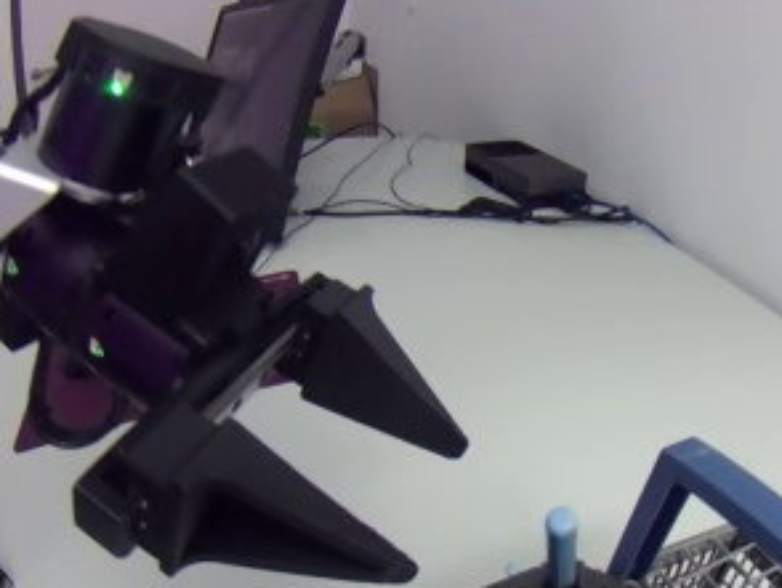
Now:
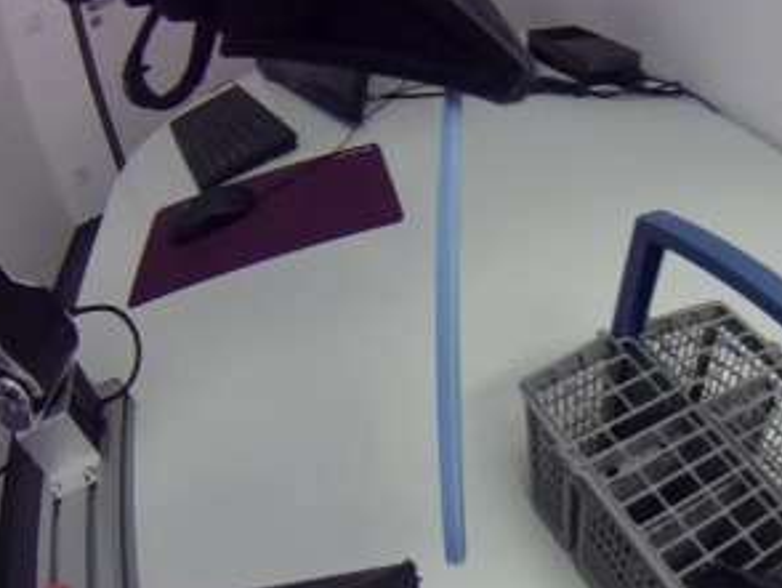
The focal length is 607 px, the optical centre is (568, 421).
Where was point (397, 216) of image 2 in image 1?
hidden
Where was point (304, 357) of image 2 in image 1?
hidden
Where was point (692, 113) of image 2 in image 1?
[645, 244]
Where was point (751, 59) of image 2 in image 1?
[713, 186]
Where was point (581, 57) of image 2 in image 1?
[522, 176]
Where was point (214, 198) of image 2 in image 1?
hidden
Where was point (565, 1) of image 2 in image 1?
[509, 114]
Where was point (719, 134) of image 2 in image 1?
[676, 270]
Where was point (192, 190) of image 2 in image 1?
hidden
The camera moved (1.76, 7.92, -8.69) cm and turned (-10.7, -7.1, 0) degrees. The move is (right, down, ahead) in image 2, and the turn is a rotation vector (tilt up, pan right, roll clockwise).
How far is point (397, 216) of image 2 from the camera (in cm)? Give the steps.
In image 1: hidden, so can't triangulate
Estimated depth ≈ 65.3 cm
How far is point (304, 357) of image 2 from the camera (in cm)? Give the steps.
In image 1: hidden, so can't triangulate
Estimated depth ≈ 50.6 cm
